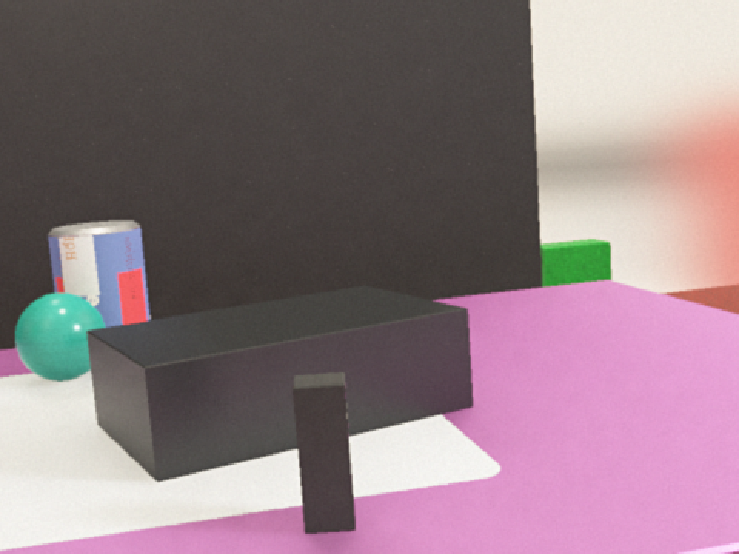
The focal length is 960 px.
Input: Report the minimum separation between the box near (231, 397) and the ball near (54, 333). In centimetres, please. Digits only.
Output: 10.7
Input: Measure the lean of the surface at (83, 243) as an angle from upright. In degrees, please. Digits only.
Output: 1
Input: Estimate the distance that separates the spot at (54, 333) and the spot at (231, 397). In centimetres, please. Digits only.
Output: 23.9
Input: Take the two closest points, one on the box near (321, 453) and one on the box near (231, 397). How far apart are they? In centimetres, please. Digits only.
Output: 8.6
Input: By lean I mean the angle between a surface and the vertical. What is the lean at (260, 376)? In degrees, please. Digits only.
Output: 0
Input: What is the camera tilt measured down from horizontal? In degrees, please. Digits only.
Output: 9
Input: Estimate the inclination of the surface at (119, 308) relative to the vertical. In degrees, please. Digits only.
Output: 0
